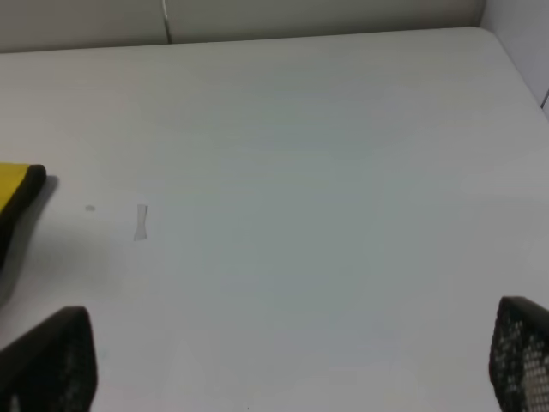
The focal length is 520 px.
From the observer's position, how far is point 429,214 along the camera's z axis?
479 mm

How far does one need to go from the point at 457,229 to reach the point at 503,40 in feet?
1.050

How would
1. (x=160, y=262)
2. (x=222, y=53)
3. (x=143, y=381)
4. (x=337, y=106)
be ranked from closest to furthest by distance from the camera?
(x=143, y=381) < (x=160, y=262) < (x=337, y=106) < (x=222, y=53)

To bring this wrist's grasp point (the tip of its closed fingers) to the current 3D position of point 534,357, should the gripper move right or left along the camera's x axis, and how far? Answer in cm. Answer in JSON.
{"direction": "right", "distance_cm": 5.0}

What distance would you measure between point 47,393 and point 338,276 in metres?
0.344

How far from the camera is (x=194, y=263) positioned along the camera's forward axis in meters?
0.444

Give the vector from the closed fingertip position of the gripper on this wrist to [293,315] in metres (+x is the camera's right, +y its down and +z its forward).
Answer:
(0.011, 0.056, 0.292)

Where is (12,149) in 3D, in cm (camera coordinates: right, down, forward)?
(-26.8, -5.7, 53.5)

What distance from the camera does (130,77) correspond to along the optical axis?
2.023ft

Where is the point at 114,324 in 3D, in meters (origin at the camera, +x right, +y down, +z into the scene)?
(-0.126, 0.092, 0.408)

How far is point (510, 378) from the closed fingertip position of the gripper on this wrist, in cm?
5.0

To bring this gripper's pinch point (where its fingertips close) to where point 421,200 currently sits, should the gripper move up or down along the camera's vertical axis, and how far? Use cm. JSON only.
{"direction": "up", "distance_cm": 3.5}

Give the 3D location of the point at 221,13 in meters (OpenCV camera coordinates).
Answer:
(-0.068, -0.237, 0.647)

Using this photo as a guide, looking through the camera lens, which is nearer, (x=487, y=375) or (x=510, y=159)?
(x=487, y=375)

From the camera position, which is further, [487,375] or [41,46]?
[41,46]

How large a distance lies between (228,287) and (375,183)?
17.9 cm

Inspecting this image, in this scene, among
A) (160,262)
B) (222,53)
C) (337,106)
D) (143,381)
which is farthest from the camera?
(222,53)

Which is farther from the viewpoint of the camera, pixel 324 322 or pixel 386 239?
pixel 386 239

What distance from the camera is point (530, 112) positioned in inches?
22.68

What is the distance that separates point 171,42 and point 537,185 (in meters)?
0.458

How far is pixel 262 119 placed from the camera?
568 mm

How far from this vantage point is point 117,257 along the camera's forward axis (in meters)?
0.450

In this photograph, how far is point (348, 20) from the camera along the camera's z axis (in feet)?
2.223

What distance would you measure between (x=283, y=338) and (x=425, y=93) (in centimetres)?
34.6

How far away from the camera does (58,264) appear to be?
0.444 metres

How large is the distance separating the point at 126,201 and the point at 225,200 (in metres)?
0.092

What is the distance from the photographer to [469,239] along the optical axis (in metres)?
0.460
